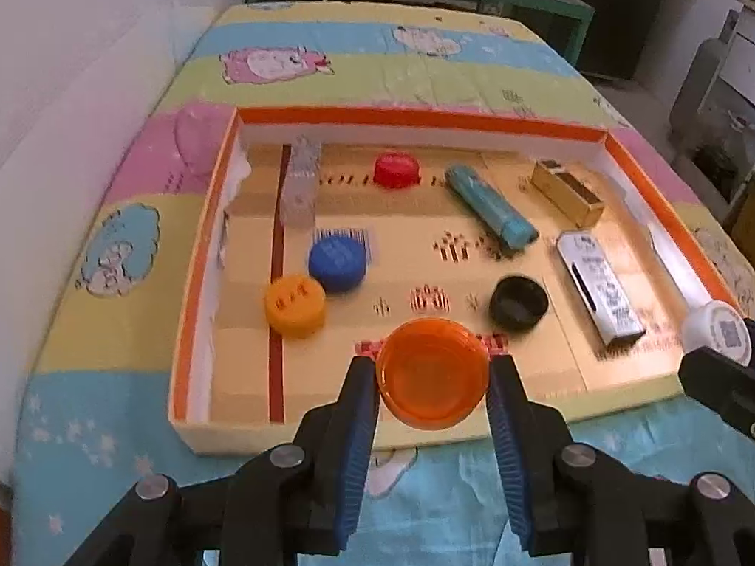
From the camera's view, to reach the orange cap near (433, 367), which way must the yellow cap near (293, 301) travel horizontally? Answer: Right.
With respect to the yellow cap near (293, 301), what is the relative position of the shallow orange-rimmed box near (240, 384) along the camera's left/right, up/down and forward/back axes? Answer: Left by 2.0 centimeters, down by 3.6 centimeters, back by 2.1 centimeters.
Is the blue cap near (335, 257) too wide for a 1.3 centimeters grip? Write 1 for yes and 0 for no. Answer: 1
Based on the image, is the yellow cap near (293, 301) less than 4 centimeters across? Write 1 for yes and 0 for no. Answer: 1
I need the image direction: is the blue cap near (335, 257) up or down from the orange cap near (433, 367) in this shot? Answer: Up.
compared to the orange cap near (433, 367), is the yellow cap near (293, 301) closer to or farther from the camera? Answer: Farther.
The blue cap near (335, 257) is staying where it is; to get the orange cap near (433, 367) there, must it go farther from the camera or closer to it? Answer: Farther.
